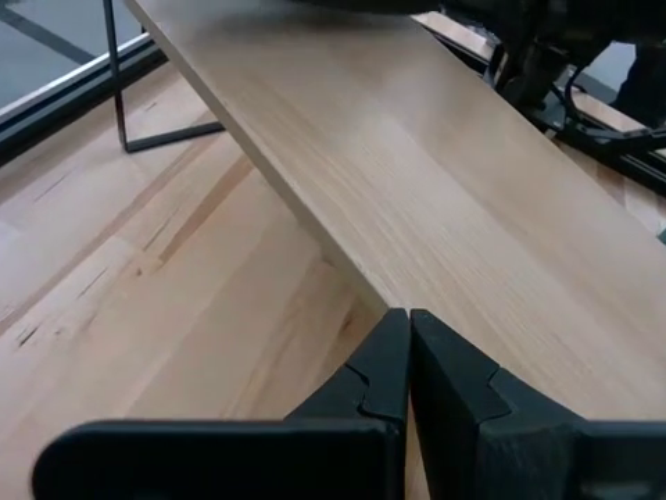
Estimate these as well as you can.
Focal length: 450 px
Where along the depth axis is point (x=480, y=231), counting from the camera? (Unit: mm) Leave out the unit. 233
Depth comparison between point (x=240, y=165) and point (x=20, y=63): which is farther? point (x=20, y=63)
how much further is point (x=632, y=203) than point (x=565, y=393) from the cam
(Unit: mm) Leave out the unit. 375
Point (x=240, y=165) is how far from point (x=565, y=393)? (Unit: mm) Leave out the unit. 322
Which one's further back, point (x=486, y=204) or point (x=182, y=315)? point (x=182, y=315)
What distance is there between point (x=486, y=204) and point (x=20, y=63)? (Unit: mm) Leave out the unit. 1886
